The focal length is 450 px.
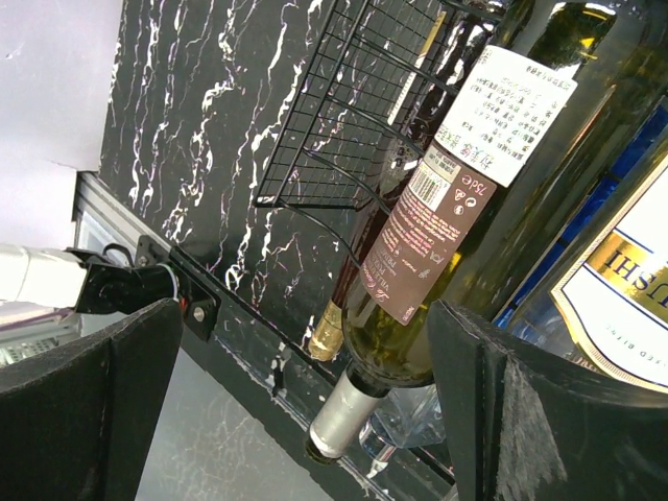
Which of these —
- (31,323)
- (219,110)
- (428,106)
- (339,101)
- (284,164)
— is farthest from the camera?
(31,323)

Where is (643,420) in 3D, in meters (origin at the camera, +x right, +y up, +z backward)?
(0.035, -0.019, -0.051)

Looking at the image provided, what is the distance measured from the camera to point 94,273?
52.1 centimetres

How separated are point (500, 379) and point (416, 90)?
0.261m

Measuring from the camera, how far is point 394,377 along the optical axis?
0.238m

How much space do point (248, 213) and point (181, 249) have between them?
0.503 feet

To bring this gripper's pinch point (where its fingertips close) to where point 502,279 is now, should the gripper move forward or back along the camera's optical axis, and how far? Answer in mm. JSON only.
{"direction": "forward", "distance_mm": 62}

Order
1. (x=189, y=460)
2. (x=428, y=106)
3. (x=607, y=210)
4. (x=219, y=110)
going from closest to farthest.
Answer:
1. (x=607, y=210)
2. (x=428, y=106)
3. (x=219, y=110)
4. (x=189, y=460)

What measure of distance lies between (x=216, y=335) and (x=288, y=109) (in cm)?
30.8

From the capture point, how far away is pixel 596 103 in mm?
176

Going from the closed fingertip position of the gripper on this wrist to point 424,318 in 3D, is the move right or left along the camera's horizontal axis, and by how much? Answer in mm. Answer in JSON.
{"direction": "right", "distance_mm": 52}

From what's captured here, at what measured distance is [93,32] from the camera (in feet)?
2.267

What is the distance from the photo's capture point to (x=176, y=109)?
0.610m

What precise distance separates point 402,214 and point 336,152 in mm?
249

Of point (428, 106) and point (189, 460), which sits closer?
point (428, 106)

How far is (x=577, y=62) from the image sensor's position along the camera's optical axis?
0.564ft

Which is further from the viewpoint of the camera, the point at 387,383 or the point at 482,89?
the point at 387,383

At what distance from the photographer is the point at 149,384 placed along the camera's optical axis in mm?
119

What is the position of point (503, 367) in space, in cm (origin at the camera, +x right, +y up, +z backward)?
(3.4, -2.3, -9.0)

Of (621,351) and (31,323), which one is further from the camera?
(31,323)

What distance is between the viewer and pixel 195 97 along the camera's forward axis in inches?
22.95

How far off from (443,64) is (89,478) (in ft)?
0.973

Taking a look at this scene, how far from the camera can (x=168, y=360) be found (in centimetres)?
13.5

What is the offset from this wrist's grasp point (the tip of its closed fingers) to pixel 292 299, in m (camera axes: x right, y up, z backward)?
(-0.037, -0.035, -0.358)

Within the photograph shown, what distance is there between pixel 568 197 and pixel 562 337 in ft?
0.210

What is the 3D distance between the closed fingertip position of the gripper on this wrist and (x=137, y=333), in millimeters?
54

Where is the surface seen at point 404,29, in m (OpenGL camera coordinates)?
(0.062, 0.194, -0.398)
